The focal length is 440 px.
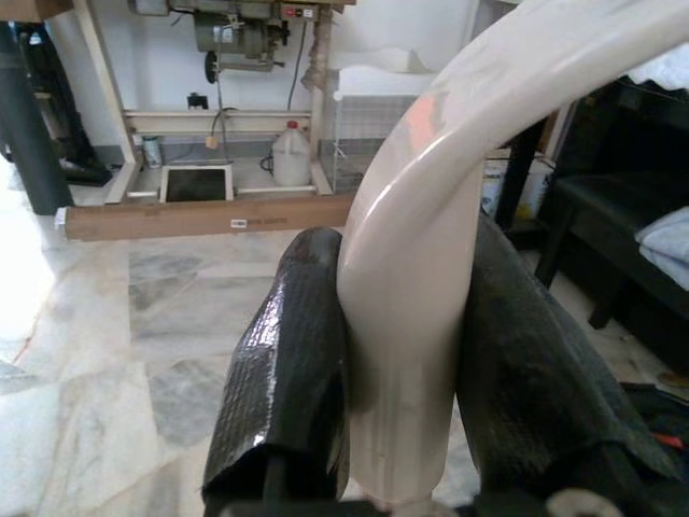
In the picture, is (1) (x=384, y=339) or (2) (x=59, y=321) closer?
(1) (x=384, y=339)

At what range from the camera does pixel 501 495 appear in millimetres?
85

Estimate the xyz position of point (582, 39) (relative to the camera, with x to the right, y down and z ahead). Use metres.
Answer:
(0.036, -0.032, 0.065)

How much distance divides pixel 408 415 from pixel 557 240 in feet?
3.181

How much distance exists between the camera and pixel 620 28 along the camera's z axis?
0.203ft

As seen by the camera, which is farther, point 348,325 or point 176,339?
point 176,339

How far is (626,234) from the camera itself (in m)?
0.779

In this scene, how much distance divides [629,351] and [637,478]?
4.074 ft

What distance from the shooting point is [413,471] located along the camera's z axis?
0.088m

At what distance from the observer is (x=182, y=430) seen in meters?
0.849

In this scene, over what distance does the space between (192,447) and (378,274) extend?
0.898 meters

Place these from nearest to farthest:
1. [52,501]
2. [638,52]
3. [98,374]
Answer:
[638,52] < [52,501] < [98,374]

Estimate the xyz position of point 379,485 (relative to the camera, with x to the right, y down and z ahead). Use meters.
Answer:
(0.007, 0.048, 0.088)

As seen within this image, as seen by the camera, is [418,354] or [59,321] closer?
[418,354]

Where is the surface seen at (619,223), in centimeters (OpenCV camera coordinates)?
(50.3, -4.8, 79.0)

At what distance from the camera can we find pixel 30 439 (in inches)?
32.17

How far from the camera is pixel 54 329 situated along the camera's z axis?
1.041 meters

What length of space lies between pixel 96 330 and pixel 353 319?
116.2 cm

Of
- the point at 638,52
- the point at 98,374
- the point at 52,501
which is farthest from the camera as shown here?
the point at 98,374

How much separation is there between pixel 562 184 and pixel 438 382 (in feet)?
3.133

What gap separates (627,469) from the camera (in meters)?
0.072

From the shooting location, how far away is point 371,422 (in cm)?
7.9

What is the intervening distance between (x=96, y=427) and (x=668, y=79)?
1.215m
